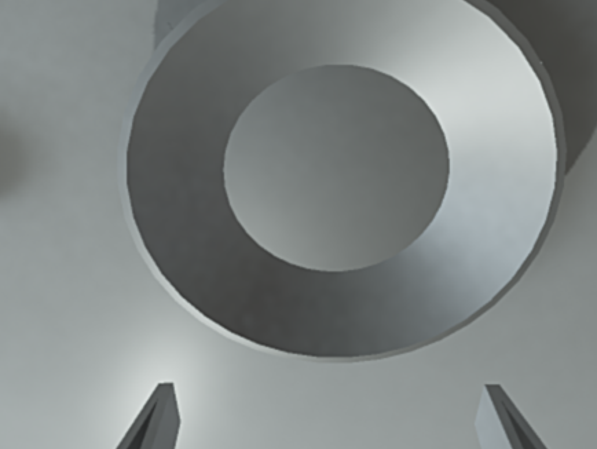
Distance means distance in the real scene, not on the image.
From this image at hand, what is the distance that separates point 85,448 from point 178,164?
0.187 m

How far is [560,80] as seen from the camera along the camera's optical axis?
177 millimetres

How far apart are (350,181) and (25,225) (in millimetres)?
131

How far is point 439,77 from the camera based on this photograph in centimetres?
16.9

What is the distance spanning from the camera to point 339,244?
0.207 m

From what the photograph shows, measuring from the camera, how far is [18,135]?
0.632ft

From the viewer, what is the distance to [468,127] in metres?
0.177

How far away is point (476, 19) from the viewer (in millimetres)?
148

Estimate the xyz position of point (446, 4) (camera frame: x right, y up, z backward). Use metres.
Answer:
(0.041, 0.061, -0.147)

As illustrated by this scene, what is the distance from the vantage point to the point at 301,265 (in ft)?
0.697

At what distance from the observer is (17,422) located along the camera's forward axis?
27.2cm

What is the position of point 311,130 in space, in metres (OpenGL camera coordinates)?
(0.005, 0.033, -0.184)

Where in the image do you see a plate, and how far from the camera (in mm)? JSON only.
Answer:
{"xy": [341, 159], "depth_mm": 189}
